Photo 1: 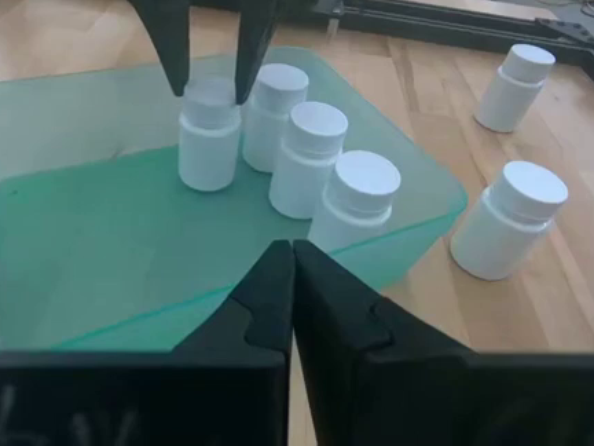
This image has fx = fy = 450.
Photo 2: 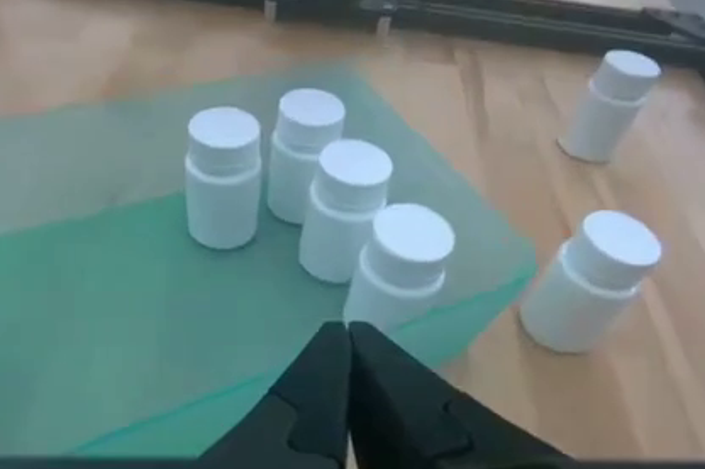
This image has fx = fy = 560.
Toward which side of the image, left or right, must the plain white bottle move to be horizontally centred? left
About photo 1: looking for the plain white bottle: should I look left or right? right
